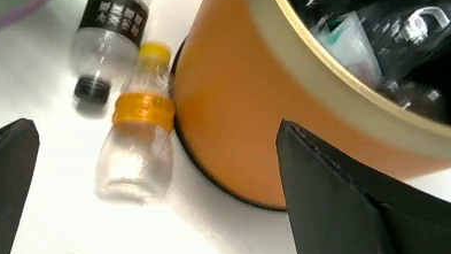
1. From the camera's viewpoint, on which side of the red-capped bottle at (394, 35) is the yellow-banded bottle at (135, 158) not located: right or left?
right
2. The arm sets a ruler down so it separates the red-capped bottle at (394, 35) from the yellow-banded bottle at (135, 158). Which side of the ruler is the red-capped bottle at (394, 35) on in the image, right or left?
right
